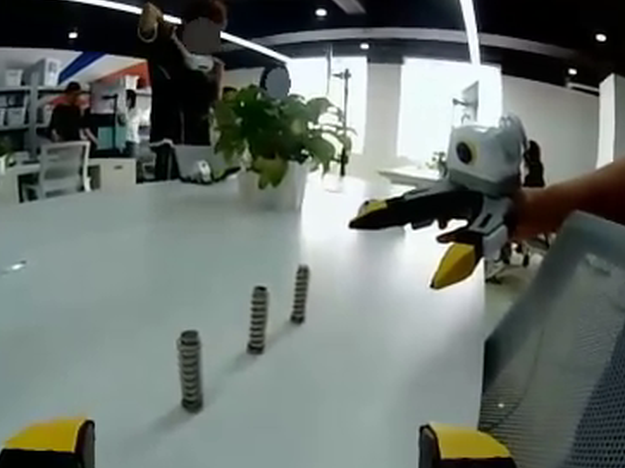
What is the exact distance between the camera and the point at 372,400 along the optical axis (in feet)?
0.826

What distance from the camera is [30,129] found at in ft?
12.086

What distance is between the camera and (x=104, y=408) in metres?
0.199

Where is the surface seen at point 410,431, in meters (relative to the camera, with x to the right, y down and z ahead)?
(0.072, 0.134, 0.220)

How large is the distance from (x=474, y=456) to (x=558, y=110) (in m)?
5.444

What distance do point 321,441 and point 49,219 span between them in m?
0.829

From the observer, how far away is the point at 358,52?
507.2 centimetres

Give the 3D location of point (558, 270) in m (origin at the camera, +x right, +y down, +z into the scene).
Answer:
(0.244, 0.031, 0.298)

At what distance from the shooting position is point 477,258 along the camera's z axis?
0.944 feet

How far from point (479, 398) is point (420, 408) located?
0.191 ft

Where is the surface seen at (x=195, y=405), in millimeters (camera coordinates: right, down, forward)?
(-77, 116, 218)

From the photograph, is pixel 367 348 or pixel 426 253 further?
pixel 426 253

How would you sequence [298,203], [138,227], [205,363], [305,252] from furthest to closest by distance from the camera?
[298,203], [138,227], [305,252], [205,363]

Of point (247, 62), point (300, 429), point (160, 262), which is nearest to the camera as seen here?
point (300, 429)

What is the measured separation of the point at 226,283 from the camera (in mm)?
448

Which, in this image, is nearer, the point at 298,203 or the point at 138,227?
the point at 138,227

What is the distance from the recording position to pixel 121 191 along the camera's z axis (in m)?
1.150

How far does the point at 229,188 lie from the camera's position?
1.345 meters

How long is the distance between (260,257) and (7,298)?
372mm

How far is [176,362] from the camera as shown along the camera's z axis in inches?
10.61

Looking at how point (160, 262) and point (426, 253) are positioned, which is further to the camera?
point (426, 253)

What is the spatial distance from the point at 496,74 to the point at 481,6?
120.2cm

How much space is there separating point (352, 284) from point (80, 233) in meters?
0.531
